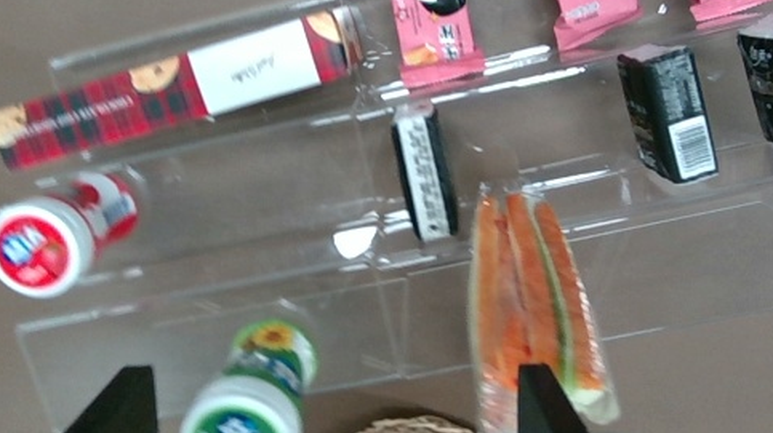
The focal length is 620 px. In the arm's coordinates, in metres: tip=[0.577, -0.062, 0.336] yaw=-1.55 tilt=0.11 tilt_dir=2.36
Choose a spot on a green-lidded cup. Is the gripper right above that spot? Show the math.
Green-lidded cup: at (244, 427)
Going straight down, the gripper lands at: (393, 178)
Offset right in the image ≈ -0.066 m
Offset up in the image ≈ -0.098 m
Image right, in the arm's axes = (cos(yaw), sin(yaw)) = (cos(-1.55), sin(-1.55)) = (0.021, -1.000)
Image up, in the arm's axes = (-sin(yaw), cos(yaw)) = (1.000, 0.021)
Move = offset right × image right + offset up × image up = -0.066 × (0.021, -1.000) + (-0.098) × (1.000, 0.021) = (-0.099, 0.064) m
Goal = tip + move = (0.577, -0.062) + (-0.099, 0.064) = (0.478, 0.002) m
Distance to move = √((-0.099)² + 0.064²) = 0.118 m
Lined up (within 0.02 m)? 0.118 ≥ 0.02, so no
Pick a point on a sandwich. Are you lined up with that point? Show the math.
Sandwich: at (535, 310)
Going straight down, the gripper lands at: (393, 178)
Offset right in the image ≈ 0.068 m
Offset up in the image ≈ -0.041 m
Image right, in the arm's axes = (cos(yaw), sin(yaw)) = (cos(-1.55), sin(-1.55)) = (0.021, -1.000)
Image up, in the arm's axes = (-sin(yaw), cos(yaw)) = (1.000, 0.021)
Move = offset right × image right + offset up × image up = 0.068 × (0.021, -1.000) + (-0.041) × (1.000, 0.021) = (-0.040, -0.069) m
Goal = tip + move = (0.577, -0.062) + (-0.040, -0.069) = (0.537, -0.131) m
Distance to move = √((-0.040)² + (-0.069)²) = 0.080 m
Lined up (within 0.02 m)? 0.080 ≥ 0.02, so no
